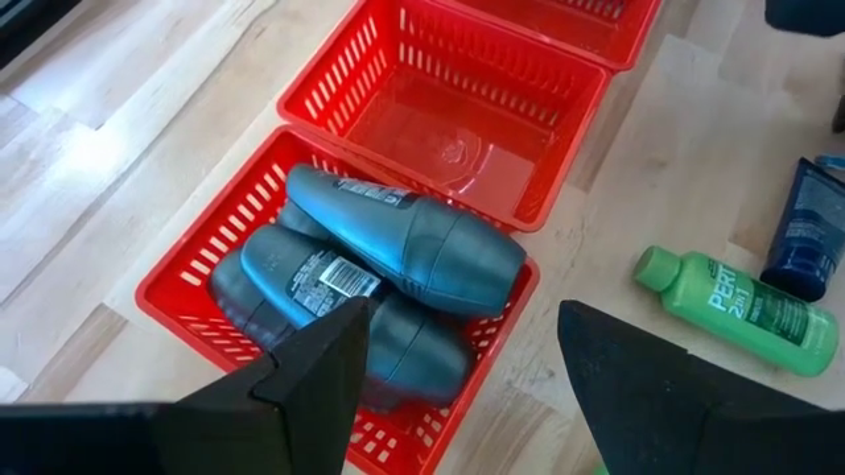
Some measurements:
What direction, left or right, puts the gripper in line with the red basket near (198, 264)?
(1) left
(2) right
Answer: 1
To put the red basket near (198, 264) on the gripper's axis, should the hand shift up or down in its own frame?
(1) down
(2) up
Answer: 1
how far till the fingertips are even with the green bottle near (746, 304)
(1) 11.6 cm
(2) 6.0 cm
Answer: 1
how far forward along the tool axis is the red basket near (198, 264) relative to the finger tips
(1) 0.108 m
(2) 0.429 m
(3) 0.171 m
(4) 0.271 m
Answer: 1
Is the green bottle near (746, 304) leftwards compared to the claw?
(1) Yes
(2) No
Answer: 2
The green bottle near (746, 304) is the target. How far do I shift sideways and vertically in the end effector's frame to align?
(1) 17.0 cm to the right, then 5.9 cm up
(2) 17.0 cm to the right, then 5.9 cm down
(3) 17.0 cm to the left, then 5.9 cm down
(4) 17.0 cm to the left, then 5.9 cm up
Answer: 2
